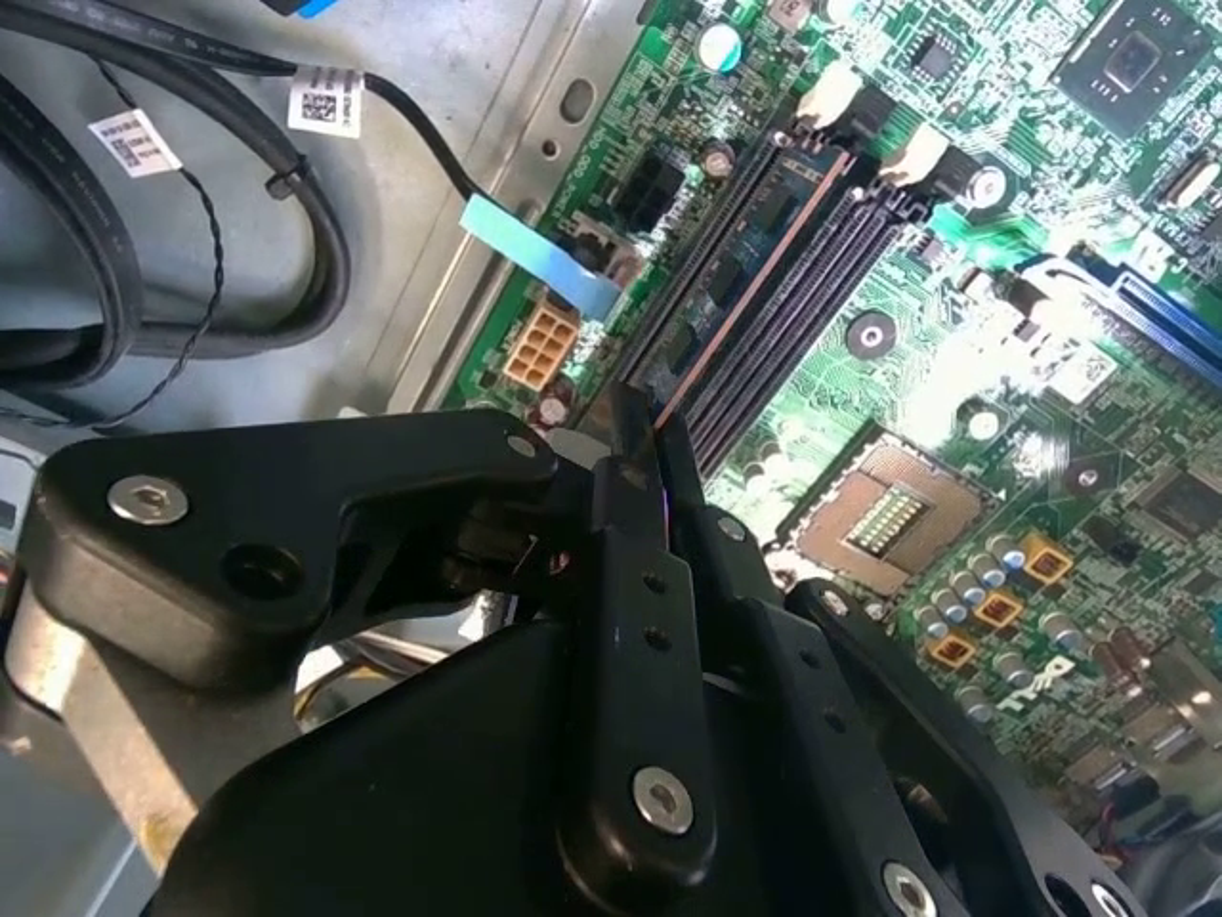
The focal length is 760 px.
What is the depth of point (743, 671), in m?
0.092
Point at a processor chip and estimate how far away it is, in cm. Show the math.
Position in the image: (892, 507)
Endpoints: (838, 571), (932, 458)
Apparent size = sqrt((932 - 838)**2 + (571 - 458)**2) = 147 px
True size ~ 4.0 cm
Distance = focal length * true size / apparent size = 760 * 4.0 / 147 = 20.7 cm
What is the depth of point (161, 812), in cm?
6.0
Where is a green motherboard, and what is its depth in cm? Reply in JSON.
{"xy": [969, 430], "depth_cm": 19.2}
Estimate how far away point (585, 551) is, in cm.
10.2
